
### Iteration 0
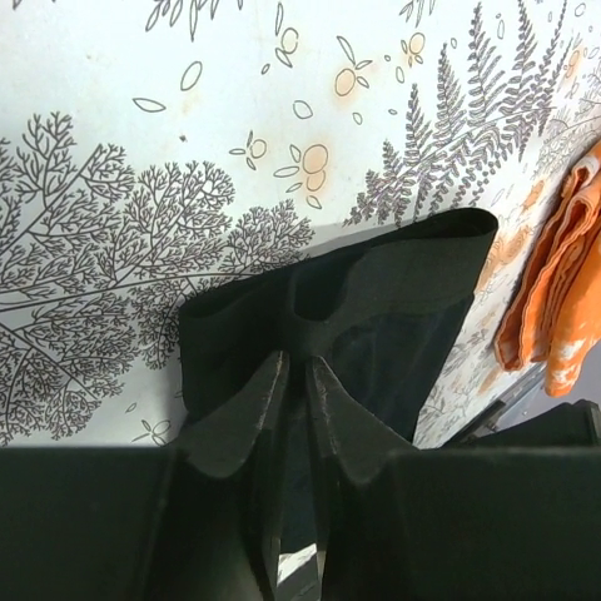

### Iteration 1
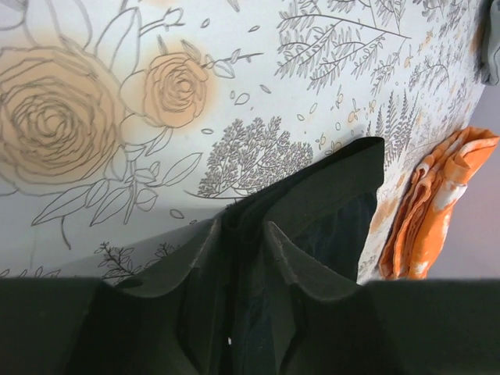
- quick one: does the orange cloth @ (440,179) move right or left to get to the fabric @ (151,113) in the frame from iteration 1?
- left
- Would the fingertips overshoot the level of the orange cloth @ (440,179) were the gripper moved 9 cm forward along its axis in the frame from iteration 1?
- no
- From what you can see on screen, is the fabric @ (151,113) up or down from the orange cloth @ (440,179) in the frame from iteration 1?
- up
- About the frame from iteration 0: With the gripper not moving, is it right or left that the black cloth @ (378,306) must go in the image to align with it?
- left
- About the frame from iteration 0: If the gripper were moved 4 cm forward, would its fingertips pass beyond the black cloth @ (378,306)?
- no
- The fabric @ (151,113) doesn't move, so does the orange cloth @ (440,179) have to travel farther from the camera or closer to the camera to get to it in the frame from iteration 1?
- closer
